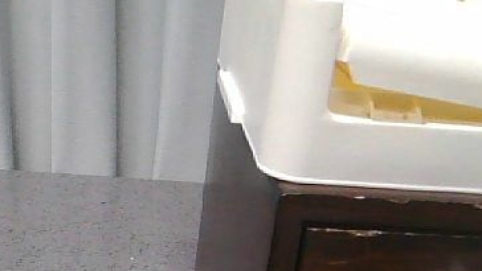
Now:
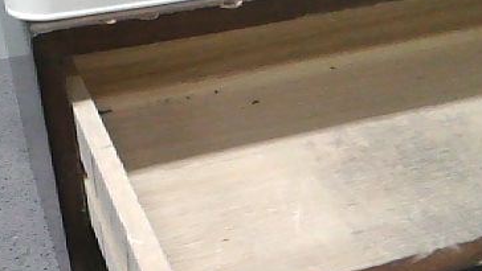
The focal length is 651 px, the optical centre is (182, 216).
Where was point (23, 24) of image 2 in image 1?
[270, 180]
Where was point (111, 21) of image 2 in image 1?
[360, 197]
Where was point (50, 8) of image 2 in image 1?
[304, 172]
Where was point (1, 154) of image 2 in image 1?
out of view
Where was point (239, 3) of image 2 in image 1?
out of view
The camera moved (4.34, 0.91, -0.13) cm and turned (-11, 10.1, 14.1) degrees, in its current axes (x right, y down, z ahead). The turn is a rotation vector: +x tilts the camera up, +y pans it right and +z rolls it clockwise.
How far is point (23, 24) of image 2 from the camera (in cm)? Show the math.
Same point in image 1: (270, 180)
Lens distortion: small
Without the rotation = (270, 180) rotated by (11, -10.1, -14.1) degrees = (129, 46)
Disparity in x = 129 - 23 = 106 px
Pixels from centre = 129 - 182 = -53 px
Depth = (focal length · move right - pixels from centre · move ahead) / disparity = (651 · 4.34 - (-53) · (-0.13)) / 106 = (2825.34 - 6.89) / 106 = 2818.45 / 106 = 26.6 cm
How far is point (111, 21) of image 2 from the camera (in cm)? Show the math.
Same point in image 1: (360, 197)
Lens distortion: small
Without the rotation = (360, 197) rotated by (11, -10.1, -14.1) degrees = (220, 44)
Disparity in x = 220 - 111 = 109 px
Pixels from centre = 220 - 182 = 38 px
Depth = (focal length · move right - pixels from centre · move ahead) / disparity = (651 · 4.34 - 38 · (-0.13)) / 109 = (2825.34 - (-4.94)) / 109 = 2830.28 / 109 = 26.0 cm
